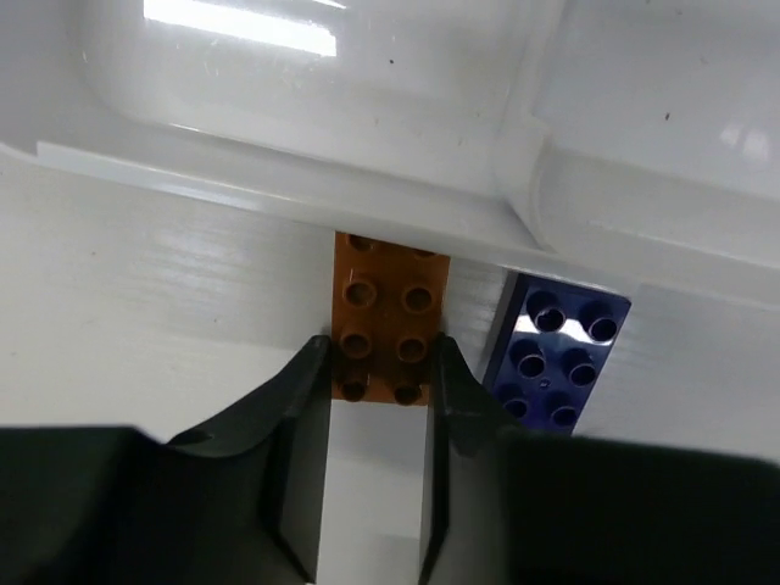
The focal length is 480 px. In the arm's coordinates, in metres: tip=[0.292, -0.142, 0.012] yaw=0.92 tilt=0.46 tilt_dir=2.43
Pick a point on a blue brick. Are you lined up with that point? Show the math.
Blue brick: at (558, 329)
Going straight down, the gripper lands at: (370, 350)
Gap right in the picture ≈ 0.054 m
Gap up in the picture ≈ 0.012 m
Picture right, in the arm's axes = (cos(yaw), sin(yaw)) = (cos(0.92), sin(0.92)) = (0.606, 0.796)
Picture up, in the arm's axes = (-sin(yaw), cos(yaw)) = (-0.796, 0.606)
Move = gap right × picture right + gap up × picture up = 0.054 × (0.606, 0.796) + 0.012 × (-0.796, 0.606) = (0.023, 0.050) m
New position = tip + move = (0.292, -0.142) + (0.023, 0.050) = (0.315, -0.092) m
Length of the move = √(0.023² + 0.050²) = 0.055 m
Lined up (within 0.02 m)? 0.055 ≥ 0.02, so no
